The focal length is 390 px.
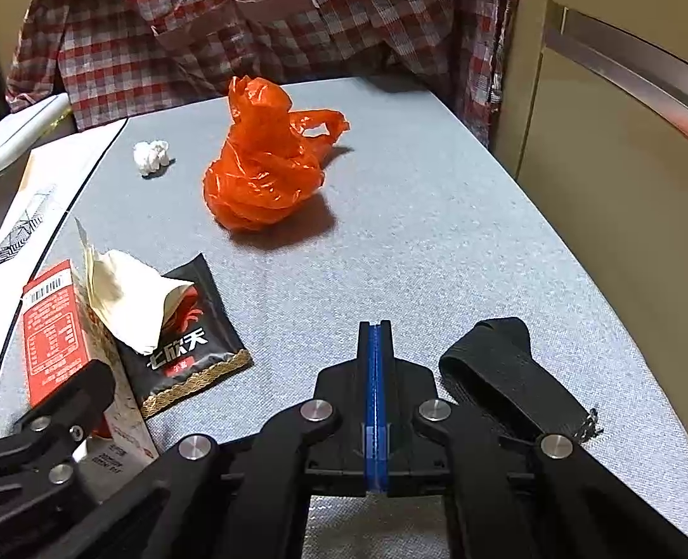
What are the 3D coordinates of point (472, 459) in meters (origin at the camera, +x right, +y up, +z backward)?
(0.023, -0.035, -0.065)

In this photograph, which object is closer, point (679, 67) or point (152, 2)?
point (679, 67)

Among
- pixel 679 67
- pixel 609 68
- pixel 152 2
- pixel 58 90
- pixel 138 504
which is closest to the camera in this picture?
pixel 138 504

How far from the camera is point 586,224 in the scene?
23.7 cm

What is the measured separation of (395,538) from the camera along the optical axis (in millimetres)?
131

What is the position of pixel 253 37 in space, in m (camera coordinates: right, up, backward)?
(-0.138, 0.342, -0.472)

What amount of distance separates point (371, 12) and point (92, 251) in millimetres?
340

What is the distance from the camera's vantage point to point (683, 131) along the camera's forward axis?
131 millimetres

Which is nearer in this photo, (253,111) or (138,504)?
(138,504)

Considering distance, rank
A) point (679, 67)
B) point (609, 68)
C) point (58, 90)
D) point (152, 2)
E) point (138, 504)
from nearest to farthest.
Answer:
point (138, 504), point (679, 67), point (609, 68), point (152, 2), point (58, 90)

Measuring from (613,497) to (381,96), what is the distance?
1.429ft

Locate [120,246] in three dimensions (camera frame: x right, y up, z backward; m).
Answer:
(-0.169, 0.021, -0.259)

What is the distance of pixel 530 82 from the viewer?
0.893 ft

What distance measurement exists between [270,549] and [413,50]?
0.443 m

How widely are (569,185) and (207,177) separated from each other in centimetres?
25.9

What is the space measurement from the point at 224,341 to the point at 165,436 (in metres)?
0.059

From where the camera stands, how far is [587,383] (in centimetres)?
16.5

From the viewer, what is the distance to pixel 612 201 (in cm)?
20.4

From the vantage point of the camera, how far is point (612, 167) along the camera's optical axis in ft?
0.649

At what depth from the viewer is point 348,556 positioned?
0.127 metres

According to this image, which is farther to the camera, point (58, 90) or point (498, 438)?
point (58, 90)

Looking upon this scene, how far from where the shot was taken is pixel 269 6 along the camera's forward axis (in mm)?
387

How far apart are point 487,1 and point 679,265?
292 millimetres
